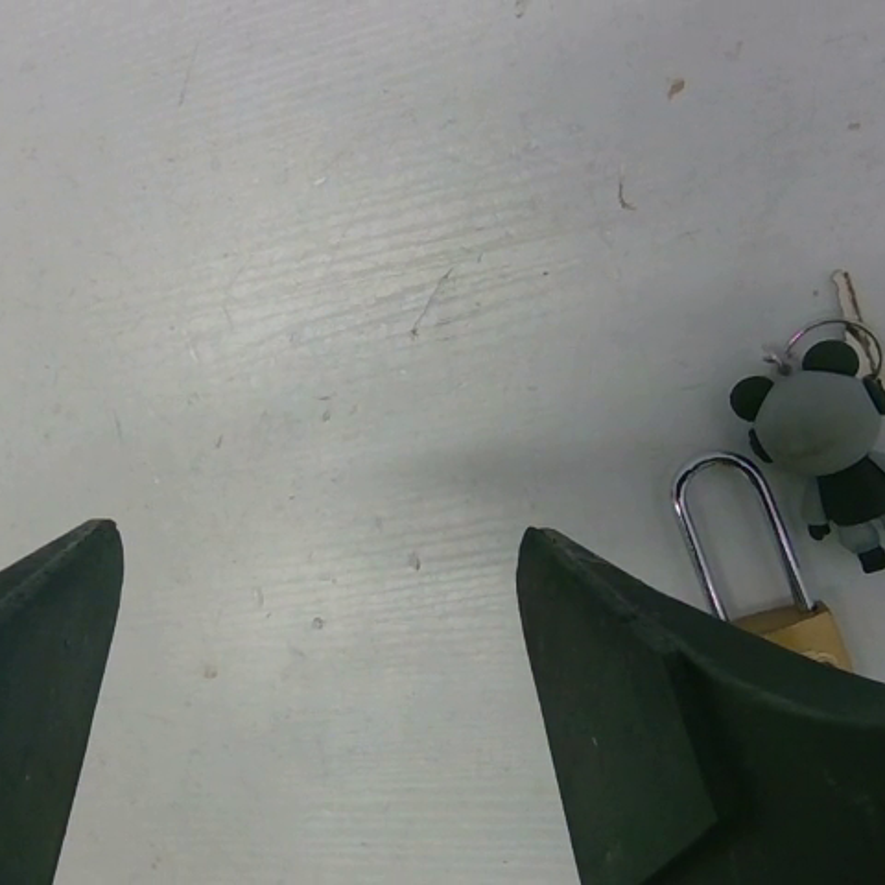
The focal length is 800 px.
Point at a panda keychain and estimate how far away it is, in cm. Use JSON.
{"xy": [814, 410], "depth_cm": 19.1}
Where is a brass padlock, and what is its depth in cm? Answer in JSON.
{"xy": [797, 625], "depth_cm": 20.4}
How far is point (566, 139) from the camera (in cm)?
21.2
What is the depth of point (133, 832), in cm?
28.7
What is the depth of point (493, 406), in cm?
22.8
